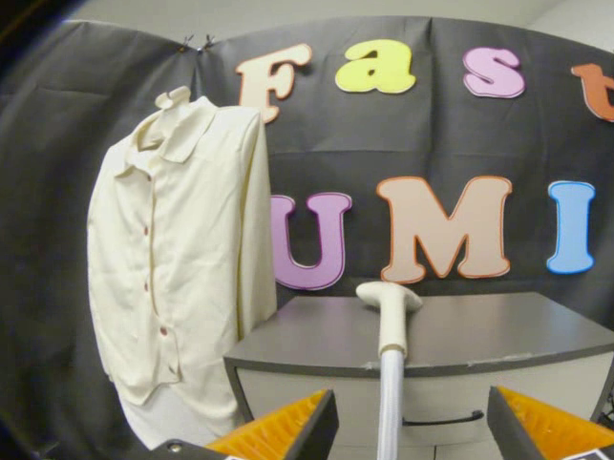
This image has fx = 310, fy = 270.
Can you tell how far the surface at (184, 220) is from the camera? Answer: about 45.4 centimeters
The cream shirt at (179, 261) — depth? Answer: about 45.1 centimeters
Which is the more faraway one, the surface at (227, 219) or the grey cabinet at (428, 357)? Answer: the surface at (227, 219)
The surface at (361, 232) is further than the surface at (448, 411) by how much? Answer: about 54.3 centimeters
Find the distance between the cream shirt at (179, 261) and the grey cabinet at (428, 357). Answer: about 38.8 centimeters
How far does the surface at (219, 104) lie from the point of view of this shot? Answer: about 98.4 centimeters
what depth is the surface at (286, 235) at Answer: about 90.3 centimeters
If you stretched a string from the surface at (184, 220) straight to the surface at (473, 123), how long would it be? Answer: about 77.3 centimeters
